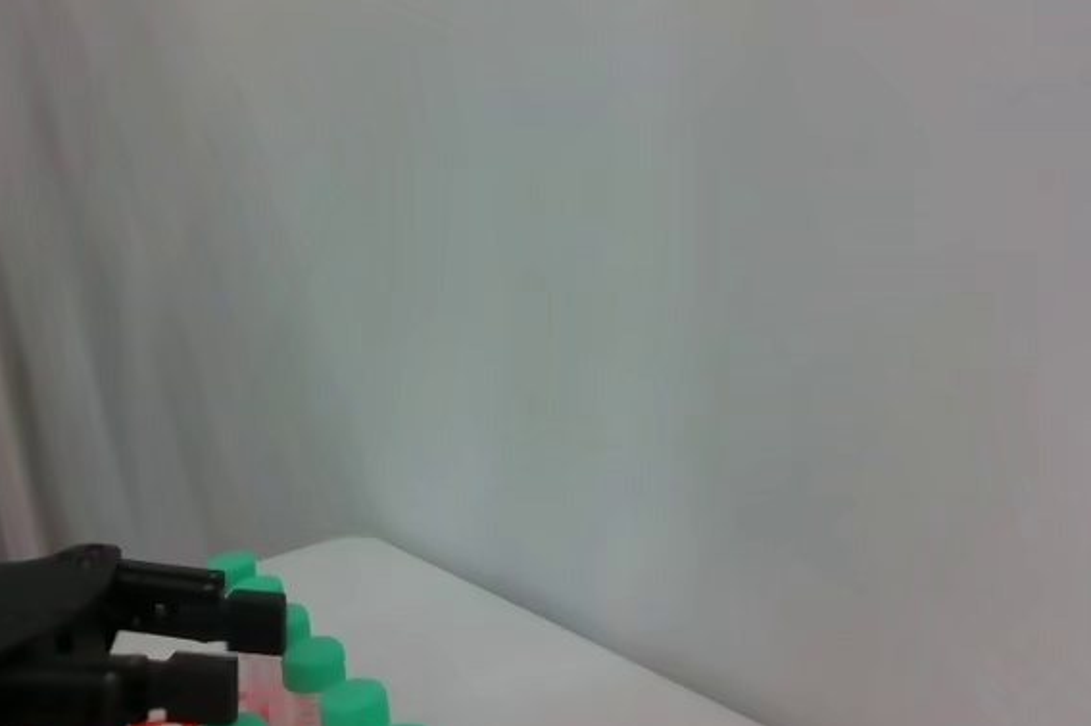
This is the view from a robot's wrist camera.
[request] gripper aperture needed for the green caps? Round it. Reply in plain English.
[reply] About 0.02 m, judging by the image.
